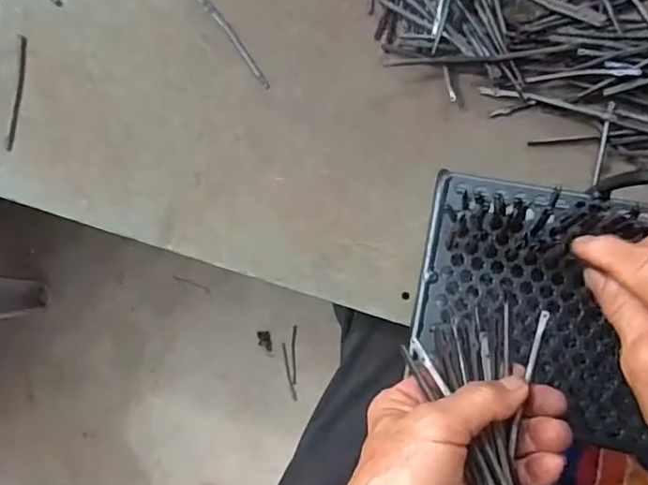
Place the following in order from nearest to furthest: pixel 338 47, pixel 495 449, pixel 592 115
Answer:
pixel 495 449 → pixel 592 115 → pixel 338 47

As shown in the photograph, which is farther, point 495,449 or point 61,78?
point 61,78

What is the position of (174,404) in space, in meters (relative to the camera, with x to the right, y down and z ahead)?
(-0.262, 0.287, 1.006)

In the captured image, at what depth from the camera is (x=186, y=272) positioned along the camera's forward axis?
99.7 centimetres

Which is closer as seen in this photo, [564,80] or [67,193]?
[564,80]

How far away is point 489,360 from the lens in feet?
0.985

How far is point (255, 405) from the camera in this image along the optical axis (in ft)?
3.157

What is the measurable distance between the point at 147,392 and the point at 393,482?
2.847 ft

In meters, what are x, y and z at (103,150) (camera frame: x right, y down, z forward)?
(-0.181, -0.076, 0.475)

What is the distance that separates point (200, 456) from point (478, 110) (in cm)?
78.5

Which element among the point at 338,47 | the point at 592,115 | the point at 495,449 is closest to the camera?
the point at 495,449

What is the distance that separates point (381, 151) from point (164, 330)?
28.17 inches

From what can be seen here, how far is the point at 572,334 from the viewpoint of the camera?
328mm

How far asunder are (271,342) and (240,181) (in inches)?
21.99

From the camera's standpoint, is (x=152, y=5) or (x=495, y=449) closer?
(x=495, y=449)

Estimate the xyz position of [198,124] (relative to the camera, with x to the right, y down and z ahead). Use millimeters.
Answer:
(-101, -95, 464)

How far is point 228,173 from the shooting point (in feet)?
1.504

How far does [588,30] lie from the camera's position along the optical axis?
419mm

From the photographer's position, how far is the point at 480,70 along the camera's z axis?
17.07 inches

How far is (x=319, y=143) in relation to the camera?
0.451m

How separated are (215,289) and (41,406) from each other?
408 mm

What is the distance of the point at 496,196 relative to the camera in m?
0.350

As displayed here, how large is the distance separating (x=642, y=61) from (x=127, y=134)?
39.6 cm
